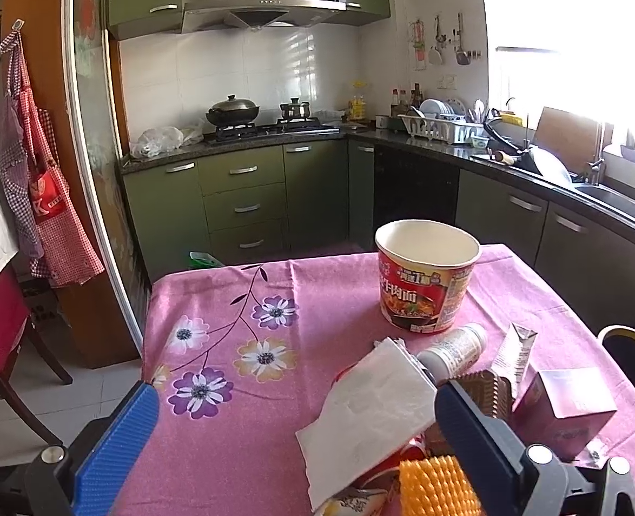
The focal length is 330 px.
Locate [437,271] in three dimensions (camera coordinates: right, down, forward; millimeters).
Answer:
(131, 13, 346)

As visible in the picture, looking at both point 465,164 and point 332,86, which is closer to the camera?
point 465,164

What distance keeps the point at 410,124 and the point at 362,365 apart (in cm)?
173.6

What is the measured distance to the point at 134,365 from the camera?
1.30 metres

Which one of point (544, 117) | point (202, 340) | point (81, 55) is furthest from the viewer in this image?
point (544, 117)

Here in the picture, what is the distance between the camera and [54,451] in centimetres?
5.4

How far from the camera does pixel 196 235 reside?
5.810 ft

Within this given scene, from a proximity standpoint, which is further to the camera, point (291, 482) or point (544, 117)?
point (544, 117)

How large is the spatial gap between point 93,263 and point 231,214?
2.964 ft

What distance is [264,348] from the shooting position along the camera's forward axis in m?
0.39

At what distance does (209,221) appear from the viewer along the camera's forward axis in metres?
1.77

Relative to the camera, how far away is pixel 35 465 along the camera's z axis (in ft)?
0.15

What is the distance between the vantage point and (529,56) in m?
1.24

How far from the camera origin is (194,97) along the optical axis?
190.9cm

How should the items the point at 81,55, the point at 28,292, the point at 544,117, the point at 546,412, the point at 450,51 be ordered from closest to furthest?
1. the point at 546,412
2. the point at 81,55
3. the point at 544,117
4. the point at 28,292
5. the point at 450,51

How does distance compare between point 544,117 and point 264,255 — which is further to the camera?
point 264,255

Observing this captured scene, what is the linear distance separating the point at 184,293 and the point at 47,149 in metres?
0.92

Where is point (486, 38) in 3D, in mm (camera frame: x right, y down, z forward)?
(929, -1219, 1346)

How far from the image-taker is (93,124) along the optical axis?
1115mm

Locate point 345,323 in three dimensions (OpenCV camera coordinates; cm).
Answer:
(3.8, 8.5, 42.9)

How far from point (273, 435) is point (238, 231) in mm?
1668

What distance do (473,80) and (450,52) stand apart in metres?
0.25

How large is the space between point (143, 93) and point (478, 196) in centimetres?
200.8
